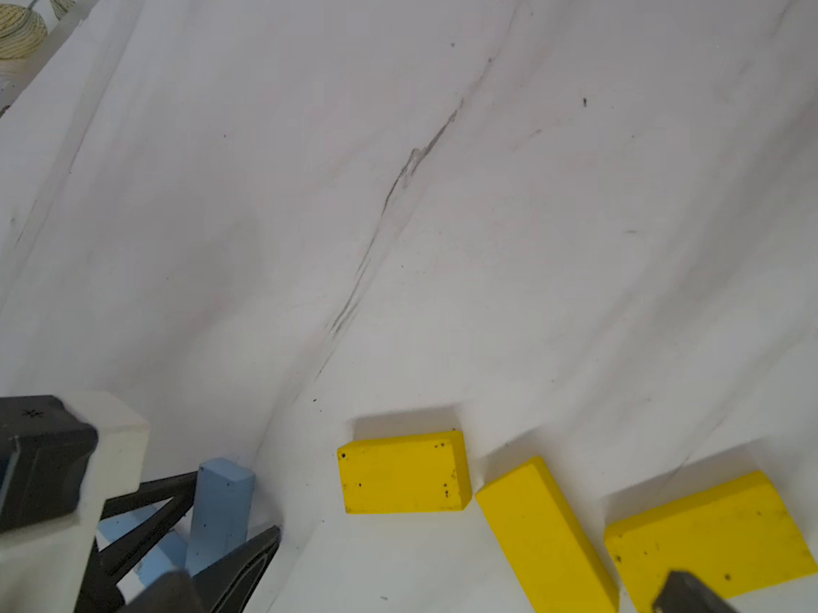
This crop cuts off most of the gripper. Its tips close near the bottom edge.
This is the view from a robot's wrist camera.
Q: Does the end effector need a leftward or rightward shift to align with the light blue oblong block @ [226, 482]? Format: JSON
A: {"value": "left"}
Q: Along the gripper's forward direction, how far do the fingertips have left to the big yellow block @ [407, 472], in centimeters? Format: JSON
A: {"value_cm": 10.7}
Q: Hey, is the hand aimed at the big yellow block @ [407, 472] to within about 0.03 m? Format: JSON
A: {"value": false}
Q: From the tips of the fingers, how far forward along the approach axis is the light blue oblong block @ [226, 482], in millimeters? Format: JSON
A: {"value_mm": 134}
